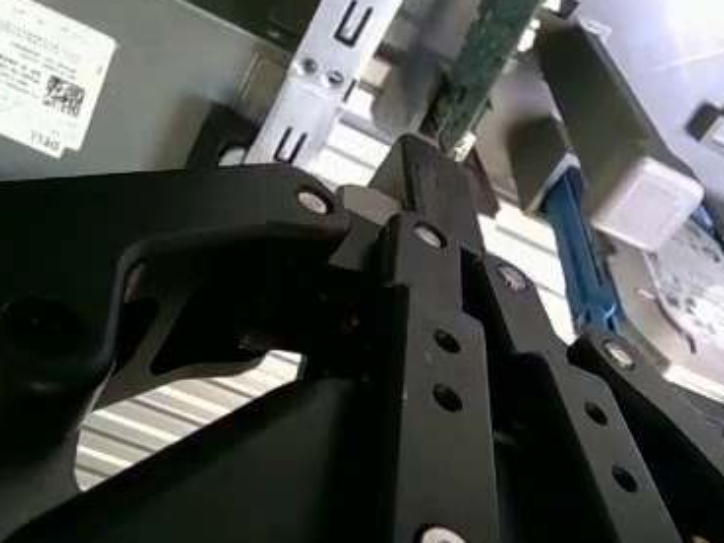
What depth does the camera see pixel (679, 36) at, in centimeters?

Approximately 34.1 centimeters.

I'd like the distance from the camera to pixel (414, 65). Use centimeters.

The depth is 36.3 centimeters.

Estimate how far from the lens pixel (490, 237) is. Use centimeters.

I'd say 42.0 centimeters.

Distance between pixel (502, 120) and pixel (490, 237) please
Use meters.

About 0.072 meters apart.

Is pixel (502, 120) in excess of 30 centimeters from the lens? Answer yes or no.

Yes

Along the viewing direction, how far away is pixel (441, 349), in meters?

Depth: 0.090 meters.

